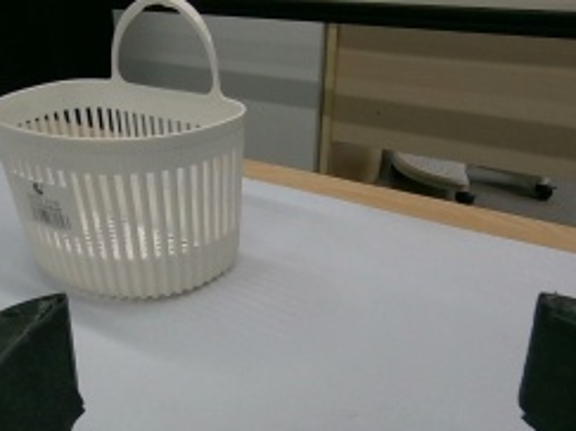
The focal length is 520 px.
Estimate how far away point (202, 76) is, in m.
1.607
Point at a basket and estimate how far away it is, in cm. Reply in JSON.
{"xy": [119, 148], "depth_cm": 25.0}
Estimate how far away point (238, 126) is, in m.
0.287
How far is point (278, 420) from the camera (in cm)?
22.9
